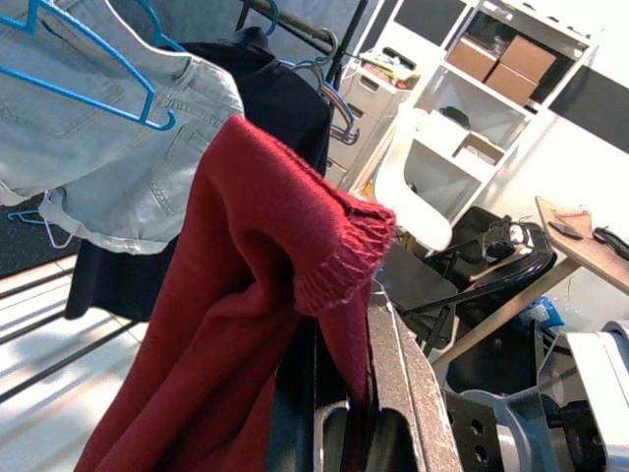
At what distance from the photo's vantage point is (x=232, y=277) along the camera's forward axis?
8.7 cm

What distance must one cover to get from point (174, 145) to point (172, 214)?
3.73 inches

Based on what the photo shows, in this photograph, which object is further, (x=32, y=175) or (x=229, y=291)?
(x=32, y=175)

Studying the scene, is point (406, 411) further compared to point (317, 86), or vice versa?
point (317, 86)

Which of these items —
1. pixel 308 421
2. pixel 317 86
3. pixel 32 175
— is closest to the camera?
pixel 308 421

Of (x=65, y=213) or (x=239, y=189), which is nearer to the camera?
(x=239, y=189)

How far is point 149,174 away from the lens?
513 millimetres

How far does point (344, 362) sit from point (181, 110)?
49.1cm

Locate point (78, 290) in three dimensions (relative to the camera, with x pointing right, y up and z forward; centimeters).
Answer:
(-42.4, -10.1, 69.6)

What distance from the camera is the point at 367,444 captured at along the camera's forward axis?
65mm

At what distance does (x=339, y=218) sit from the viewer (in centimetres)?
6.5

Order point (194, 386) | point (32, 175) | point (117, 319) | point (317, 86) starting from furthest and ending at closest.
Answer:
1. point (117, 319)
2. point (317, 86)
3. point (32, 175)
4. point (194, 386)

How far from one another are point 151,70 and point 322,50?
1.617 ft

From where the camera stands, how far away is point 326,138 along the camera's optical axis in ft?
2.502

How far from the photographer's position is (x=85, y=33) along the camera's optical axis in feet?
1.152

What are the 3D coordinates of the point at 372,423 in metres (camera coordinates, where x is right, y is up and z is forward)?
(0.009, -0.031, 0.065)

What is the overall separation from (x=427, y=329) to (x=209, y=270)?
1.074 meters

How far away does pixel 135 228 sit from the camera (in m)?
0.519

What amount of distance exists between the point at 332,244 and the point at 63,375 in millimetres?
1069

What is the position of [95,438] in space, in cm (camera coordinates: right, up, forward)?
(-6.1, -5.6, 10.8)

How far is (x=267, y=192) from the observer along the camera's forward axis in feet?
0.221

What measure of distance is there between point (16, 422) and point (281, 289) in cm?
100.4

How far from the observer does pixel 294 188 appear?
66mm
